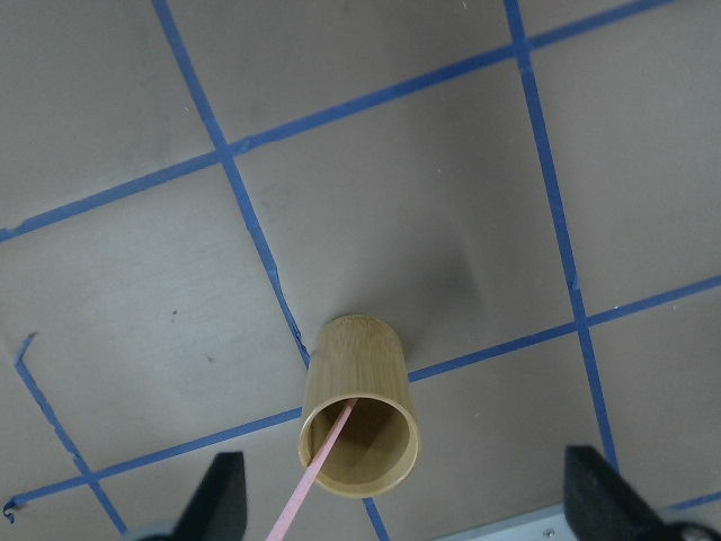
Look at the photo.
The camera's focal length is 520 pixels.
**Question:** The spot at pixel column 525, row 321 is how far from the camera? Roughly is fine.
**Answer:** Measured from the camera, the spot at pixel column 525, row 321 is 18 inches away.

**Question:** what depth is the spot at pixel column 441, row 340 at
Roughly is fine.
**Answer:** The spot at pixel column 441, row 340 appears at a camera distance of 18 inches.

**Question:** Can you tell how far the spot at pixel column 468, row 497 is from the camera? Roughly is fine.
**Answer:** Along the camera's viewing axis, the spot at pixel column 468, row 497 is 21 inches out.

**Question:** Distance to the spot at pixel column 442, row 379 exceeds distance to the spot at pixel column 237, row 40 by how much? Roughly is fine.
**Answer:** The spot at pixel column 442, row 379 sits deeper in the scene than the spot at pixel column 237, row 40, by 4 inches.

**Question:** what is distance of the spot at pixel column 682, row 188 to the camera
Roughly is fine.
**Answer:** Measured from the camera, the spot at pixel column 682, row 188 is 17 inches away.

